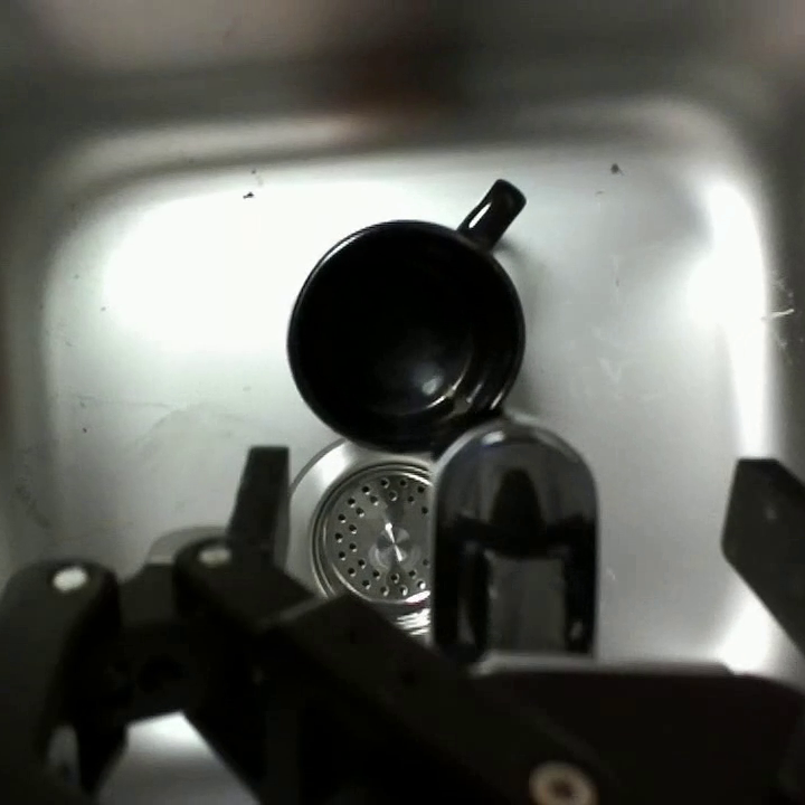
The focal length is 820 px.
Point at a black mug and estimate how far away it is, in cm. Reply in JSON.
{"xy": [408, 322], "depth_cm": 38.1}
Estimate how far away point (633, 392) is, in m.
0.412
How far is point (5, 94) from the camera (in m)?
0.372
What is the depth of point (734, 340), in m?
0.400
